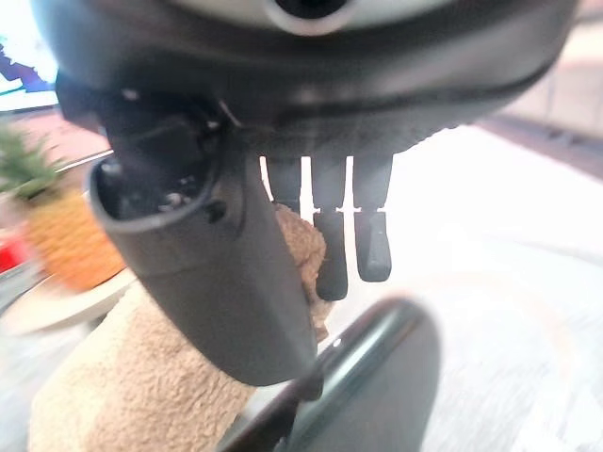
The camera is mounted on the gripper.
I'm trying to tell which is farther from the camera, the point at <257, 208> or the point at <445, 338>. the point at <445, 338>
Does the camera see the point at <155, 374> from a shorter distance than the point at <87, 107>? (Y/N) N
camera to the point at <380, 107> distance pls Around 5.4 centimeters.
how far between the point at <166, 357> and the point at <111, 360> That's roughly 1.8 centimeters.
